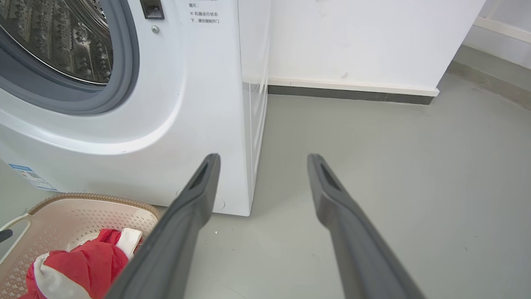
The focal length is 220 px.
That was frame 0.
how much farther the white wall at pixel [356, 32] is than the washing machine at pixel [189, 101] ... 0.45 m.
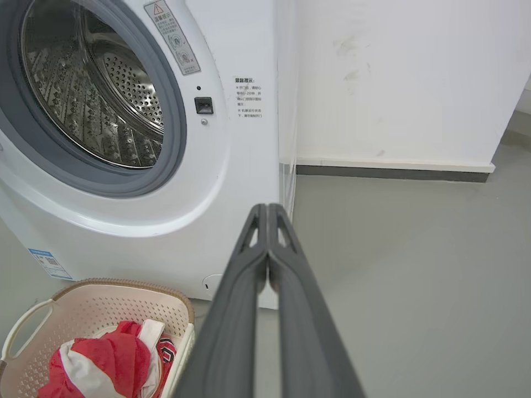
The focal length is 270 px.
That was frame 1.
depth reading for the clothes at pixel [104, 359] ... 0.42 m.
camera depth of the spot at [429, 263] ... 0.71 m.
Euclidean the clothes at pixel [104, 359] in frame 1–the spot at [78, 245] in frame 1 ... 0.26 m.
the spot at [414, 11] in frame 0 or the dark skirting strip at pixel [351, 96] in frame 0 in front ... The spot at [414, 11] in frame 0.
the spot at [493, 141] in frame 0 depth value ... 0.78 m.
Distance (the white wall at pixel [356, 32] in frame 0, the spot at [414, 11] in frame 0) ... 0.18 m.
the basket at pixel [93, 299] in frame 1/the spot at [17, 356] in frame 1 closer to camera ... The spot at [17, 356] in frame 1.
